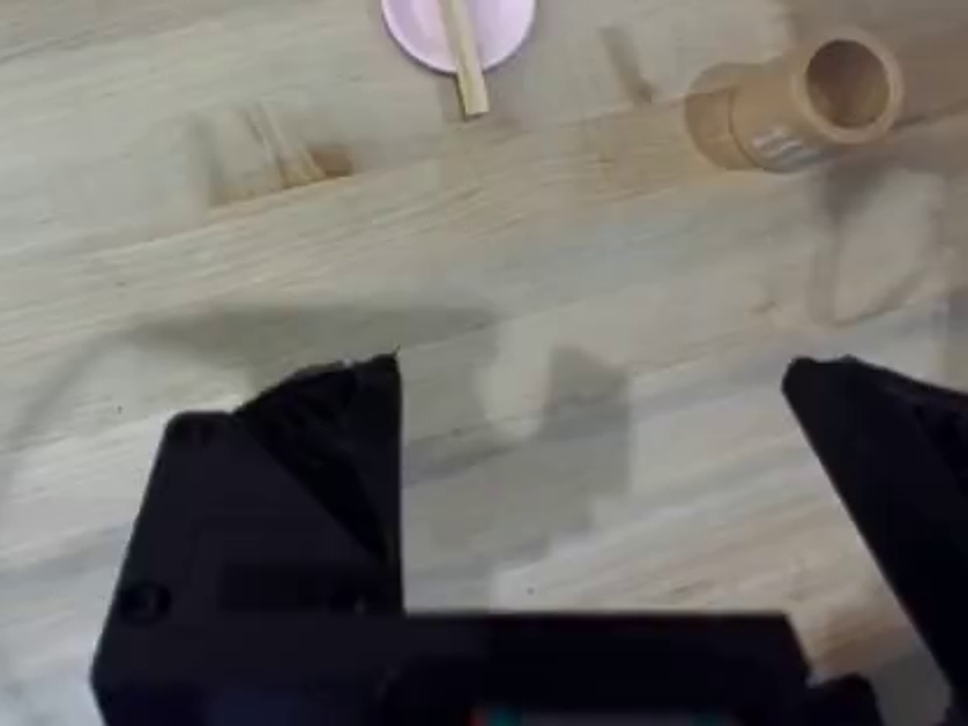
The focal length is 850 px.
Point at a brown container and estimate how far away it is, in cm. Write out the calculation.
Position in the image: (799, 103)
Edges: (791, 51), (842, 153)
Size in the image = √((842 - 791)² + (153 - 51)²) = 114 px
Physical size ≈ 5.5 cm
Distance from the camera = focal length × physical size / size in the image = 850 × 5.5 / 114 = 41.0 cm
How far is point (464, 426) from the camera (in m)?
0.425
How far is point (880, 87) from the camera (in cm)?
41.1
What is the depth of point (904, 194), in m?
0.468
